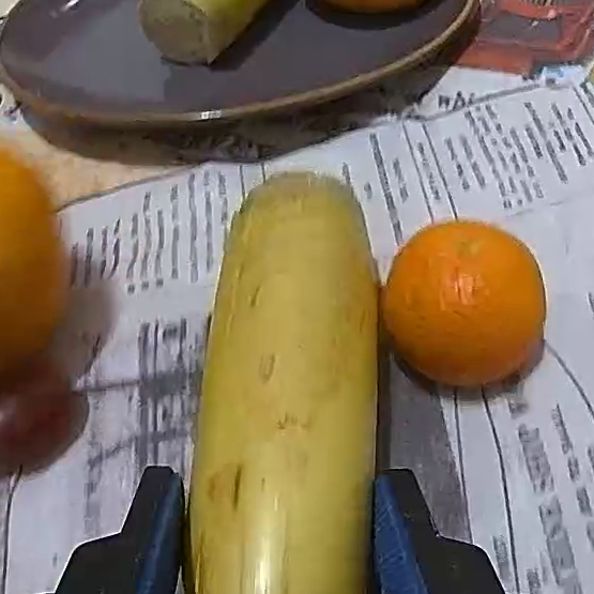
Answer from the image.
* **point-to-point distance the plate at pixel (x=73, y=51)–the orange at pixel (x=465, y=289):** 7.8 inches
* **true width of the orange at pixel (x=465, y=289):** 1.4 inches
